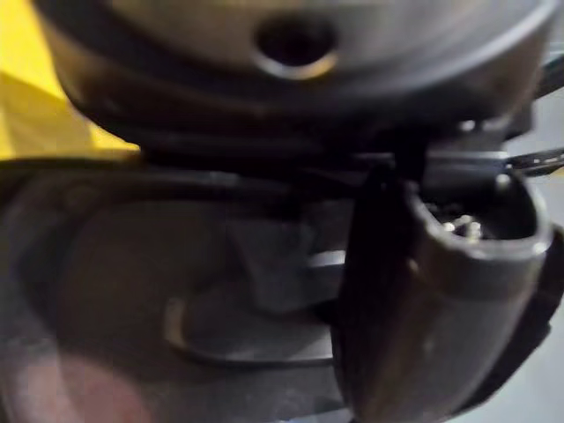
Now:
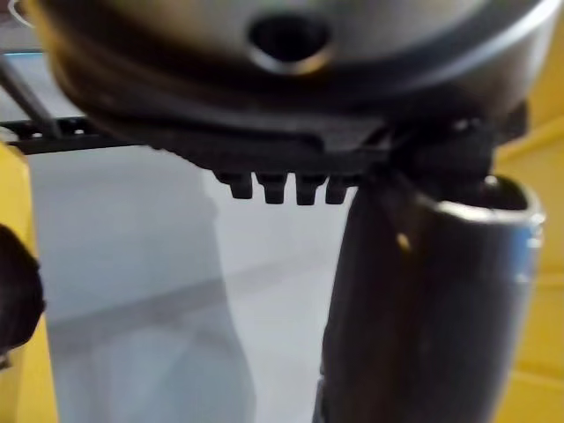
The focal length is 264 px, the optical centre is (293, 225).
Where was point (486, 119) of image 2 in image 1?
on the gripper
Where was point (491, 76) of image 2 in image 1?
on the gripper
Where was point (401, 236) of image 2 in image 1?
on the gripper
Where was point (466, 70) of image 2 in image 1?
on the gripper
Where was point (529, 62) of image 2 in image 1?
moved
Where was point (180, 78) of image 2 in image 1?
on the gripper
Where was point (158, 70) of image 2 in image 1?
on the gripper
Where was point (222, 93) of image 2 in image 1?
on the gripper
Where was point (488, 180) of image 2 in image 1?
moved
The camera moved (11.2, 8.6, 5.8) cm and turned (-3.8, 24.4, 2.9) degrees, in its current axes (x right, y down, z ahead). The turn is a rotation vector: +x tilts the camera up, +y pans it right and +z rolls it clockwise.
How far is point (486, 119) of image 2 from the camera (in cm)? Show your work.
In image 1: it moves with the camera, so can't triangulate
Depth ~ 4.6 cm
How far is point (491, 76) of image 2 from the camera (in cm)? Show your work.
In image 1: it moves with the camera, so can't triangulate
Depth ~ 4.1 cm
